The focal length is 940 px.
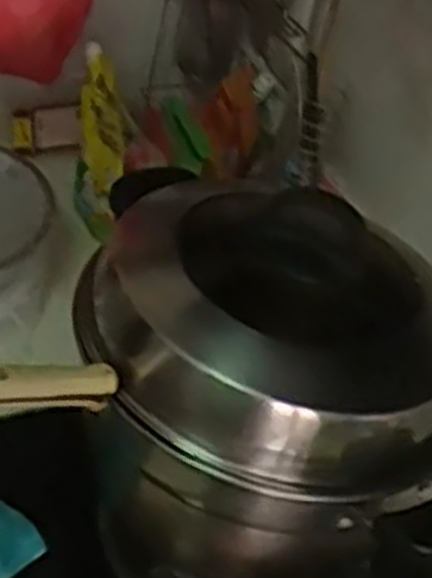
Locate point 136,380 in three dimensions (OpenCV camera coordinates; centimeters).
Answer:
(-5.0, 5.6, 58.9)

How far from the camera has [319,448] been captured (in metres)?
0.588

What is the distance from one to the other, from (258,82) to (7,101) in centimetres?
33.8

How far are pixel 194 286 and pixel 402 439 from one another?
180mm

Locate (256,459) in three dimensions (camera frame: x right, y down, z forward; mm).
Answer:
(24, 106, 612)

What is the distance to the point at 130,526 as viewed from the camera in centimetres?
76.4

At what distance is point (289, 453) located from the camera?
611mm

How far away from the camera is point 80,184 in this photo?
1092 millimetres

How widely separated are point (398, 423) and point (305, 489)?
0.069 meters

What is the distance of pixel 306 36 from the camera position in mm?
1048

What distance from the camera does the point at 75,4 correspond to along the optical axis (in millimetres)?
947

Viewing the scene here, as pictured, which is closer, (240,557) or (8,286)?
(240,557)

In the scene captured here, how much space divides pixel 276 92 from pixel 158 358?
22.65 inches

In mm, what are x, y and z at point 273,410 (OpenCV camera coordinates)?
(35, 74, 602)

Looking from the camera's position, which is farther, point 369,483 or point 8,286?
point 8,286

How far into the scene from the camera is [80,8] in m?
0.959

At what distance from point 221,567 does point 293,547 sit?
5.9 cm

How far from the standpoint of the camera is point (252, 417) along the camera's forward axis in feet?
1.986

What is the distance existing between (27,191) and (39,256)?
11.8 centimetres

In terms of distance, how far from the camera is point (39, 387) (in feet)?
1.752
